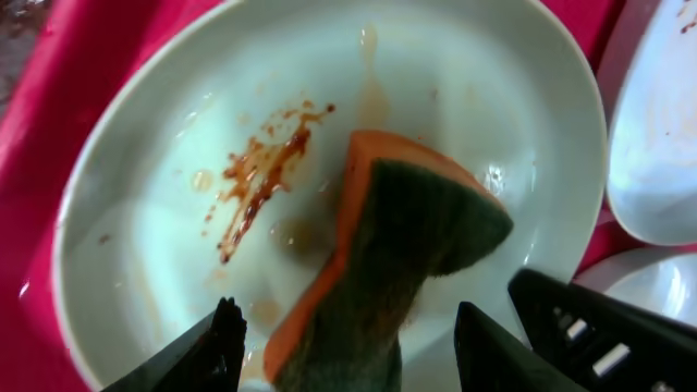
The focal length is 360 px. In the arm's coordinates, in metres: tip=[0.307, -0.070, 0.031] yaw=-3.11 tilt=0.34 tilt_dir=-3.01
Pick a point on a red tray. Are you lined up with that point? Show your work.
Red tray: pixel (102, 36)
Spot straight below the gripper: (335, 300)
Gap right in the picture ≈ -0.049 m
Gap up in the picture ≈ 0.070 m
Picture right, in the arm's axes = (cos(yaw), sin(yaw)) = (cos(-3.11), sin(-3.11)) = (-1.000, -0.032)
Picture up, in the arm's axes = (-sin(yaw), cos(yaw)) = (0.032, -1.000)
Move = gap right · picture right + gap up · picture up = -0.049 · (-1.000, -0.032) + 0.070 · (0.032, -1.000) = (0.051, -0.068) m
Target = tip + move = (0.307, -0.070) + (0.051, -0.068) = (0.358, -0.138) m
Length of the move = √(0.051² + (-0.068)²) = 0.085 m
Lined up (within 0.02 m)? 0.085 ≥ 0.02, so no
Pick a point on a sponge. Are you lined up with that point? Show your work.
Sponge: pixel (425, 222)
Spot straight below the gripper: (335, 300)
Gap right in the picture ≈ 0.026 m
Gap up in the picture ≈ 0.021 m
Picture right, in the arm's axes = (cos(yaw), sin(yaw)) = (cos(-3.11), sin(-3.11)) = (-1.000, -0.032)
Picture up, in the arm's axes = (-sin(yaw), cos(yaw)) = (0.032, -1.000)
Move = gap right · picture right + gap up · picture up = 0.026 · (-1.000, -0.032) + 0.021 · (0.032, -1.000) = (-0.025, -0.022) m
Target = tip + move = (0.307, -0.070) + (-0.025, -0.022) = (0.282, -0.092) m
Length of the move = √((-0.025)² + (-0.022)²) = 0.033 m
Lined up (within 0.02 m)? 0.033 ≥ 0.02, so no
